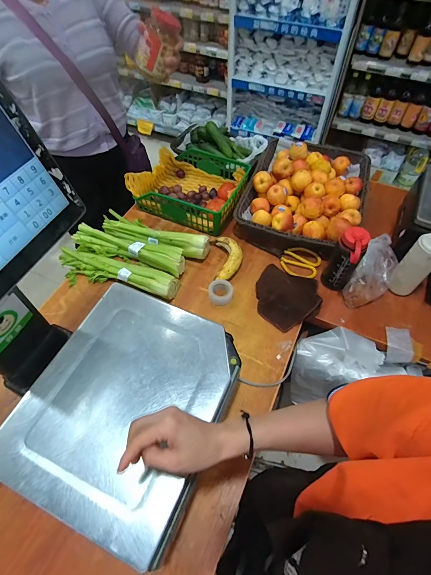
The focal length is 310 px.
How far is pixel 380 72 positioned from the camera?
5.677 feet

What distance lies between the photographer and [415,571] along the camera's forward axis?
0.553ft

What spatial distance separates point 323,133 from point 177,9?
3.936ft

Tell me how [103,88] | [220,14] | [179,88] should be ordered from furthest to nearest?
[179,88]
[220,14]
[103,88]

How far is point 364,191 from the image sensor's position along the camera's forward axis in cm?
91.2

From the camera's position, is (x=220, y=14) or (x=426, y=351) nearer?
(x=426, y=351)

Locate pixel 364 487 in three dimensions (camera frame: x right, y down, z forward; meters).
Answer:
(0.109, 0.146, 0.226)

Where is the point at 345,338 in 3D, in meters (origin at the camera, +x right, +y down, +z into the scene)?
(0.308, 0.120, 0.733)

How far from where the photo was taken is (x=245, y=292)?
79.5 centimetres

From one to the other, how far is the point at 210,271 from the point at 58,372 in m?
0.451

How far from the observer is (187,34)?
2050mm

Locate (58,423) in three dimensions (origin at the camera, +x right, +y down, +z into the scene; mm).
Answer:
(-243, 210, 479)

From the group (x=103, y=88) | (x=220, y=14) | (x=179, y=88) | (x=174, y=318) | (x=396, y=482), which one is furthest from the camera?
(x=179, y=88)

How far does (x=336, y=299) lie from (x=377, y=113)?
5.577 ft

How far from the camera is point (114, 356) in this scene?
1.753 ft

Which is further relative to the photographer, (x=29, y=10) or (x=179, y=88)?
(x=179, y=88)

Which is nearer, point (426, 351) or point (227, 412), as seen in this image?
point (227, 412)

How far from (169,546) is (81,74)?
1.163m

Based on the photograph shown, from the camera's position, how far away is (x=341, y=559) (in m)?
0.209

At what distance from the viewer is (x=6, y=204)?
1.277 feet

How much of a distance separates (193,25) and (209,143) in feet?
4.991

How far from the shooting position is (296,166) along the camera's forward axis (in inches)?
37.33

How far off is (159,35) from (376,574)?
2.918ft
